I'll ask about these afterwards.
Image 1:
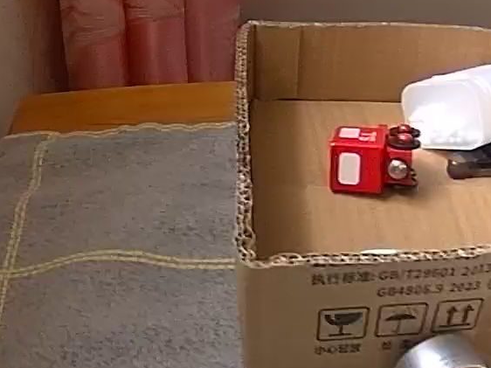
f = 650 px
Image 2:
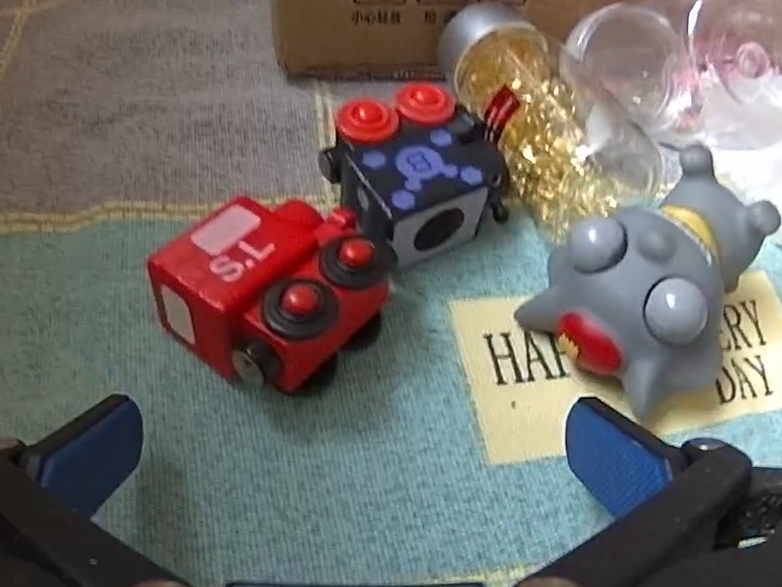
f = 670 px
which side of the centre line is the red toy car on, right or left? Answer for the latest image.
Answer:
Left.
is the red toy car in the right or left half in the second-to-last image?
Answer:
Right.
